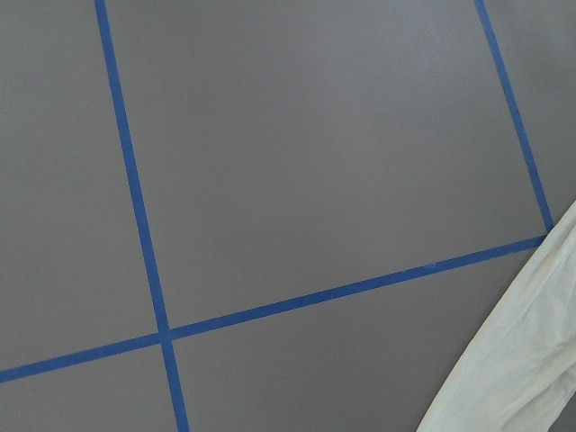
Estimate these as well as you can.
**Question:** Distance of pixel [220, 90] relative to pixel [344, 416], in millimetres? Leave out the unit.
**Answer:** 335

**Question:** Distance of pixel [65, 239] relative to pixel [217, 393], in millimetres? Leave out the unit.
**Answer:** 199

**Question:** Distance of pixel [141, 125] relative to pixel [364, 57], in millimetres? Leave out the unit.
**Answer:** 239

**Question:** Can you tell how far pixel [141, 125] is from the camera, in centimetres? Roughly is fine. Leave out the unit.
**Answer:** 41

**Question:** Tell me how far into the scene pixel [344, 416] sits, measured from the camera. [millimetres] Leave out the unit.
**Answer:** 388

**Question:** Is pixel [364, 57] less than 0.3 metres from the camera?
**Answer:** no

